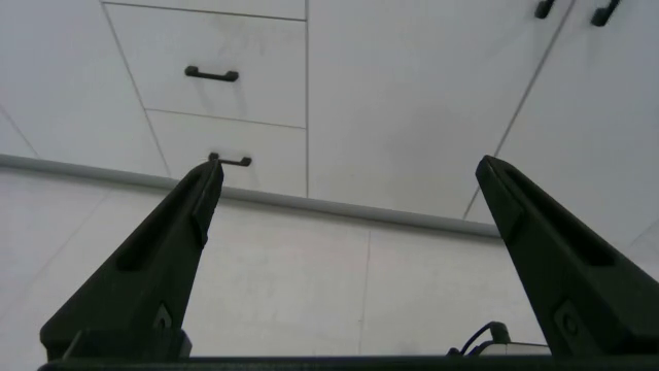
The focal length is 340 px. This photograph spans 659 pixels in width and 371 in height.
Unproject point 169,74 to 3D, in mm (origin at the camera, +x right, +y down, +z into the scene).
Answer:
(-313, -237, 655)

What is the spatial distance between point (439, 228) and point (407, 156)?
0.984 ft

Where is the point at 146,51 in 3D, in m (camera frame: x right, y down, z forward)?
(-0.345, -0.273, 0.629)

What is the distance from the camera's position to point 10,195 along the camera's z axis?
94.3cm

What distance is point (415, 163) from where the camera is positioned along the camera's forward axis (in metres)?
0.72

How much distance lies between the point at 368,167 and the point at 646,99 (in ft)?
1.62

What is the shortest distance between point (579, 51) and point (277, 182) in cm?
62.7

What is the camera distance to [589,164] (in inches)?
25.76

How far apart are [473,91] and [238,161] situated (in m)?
0.52

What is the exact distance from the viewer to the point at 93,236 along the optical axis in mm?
863

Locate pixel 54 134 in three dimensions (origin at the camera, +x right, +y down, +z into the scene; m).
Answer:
(-0.687, -0.151, 0.828)

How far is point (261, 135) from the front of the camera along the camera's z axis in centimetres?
72.2

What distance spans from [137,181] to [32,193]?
0.979 feet

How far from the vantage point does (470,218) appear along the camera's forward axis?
2.677 feet

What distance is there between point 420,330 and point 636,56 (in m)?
0.62

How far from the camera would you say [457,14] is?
0.50 m

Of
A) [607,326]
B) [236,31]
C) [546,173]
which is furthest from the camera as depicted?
[546,173]

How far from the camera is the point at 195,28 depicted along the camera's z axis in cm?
58.2

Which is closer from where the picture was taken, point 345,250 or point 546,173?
point 546,173

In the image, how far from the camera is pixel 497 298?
30.99 inches

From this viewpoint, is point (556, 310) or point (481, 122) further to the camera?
point (481, 122)

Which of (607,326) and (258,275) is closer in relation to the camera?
(607,326)

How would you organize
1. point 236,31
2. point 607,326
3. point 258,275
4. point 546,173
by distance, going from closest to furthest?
point 607,326 < point 236,31 < point 546,173 < point 258,275
